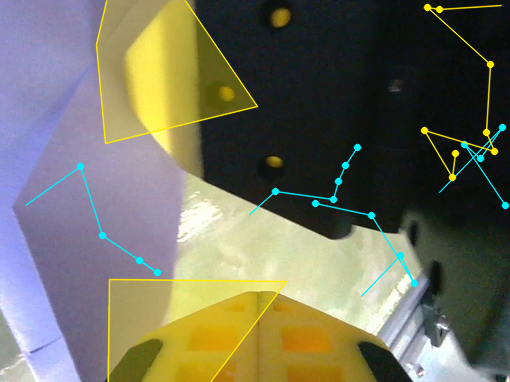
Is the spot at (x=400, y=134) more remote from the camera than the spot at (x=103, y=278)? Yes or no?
no
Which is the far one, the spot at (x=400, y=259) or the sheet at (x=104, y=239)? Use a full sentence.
Of the spot at (x=400, y=259) and the sheet at (x=104, y=239), the more remote from the camera is the spot at (x=400, y=259).
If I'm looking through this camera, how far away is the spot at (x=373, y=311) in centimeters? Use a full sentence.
From where the picture was taken, the spot at (x=373, y=311) is about 21.7 cm away.
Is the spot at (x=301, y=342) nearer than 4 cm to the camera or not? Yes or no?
no
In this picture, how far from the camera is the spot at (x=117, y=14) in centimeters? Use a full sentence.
From the look of it, the spot at (x=117, y=14) is 8.6 cm from the camera.
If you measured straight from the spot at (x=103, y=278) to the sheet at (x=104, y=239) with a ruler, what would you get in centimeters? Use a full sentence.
The distance of the spot at (x=103, y=278) from the sheet at (x=104, y=239) is about 1.2 cm.
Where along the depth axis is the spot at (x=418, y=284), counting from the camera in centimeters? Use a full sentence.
The estimated depth of the spot at (x=418, y=284) from the camera is 26.3 cm.
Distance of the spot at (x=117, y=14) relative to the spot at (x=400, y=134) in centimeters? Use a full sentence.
The spot at (x=400, y=134) and the spot at (x=117, y=14) sit about 8.1 cm from each other.
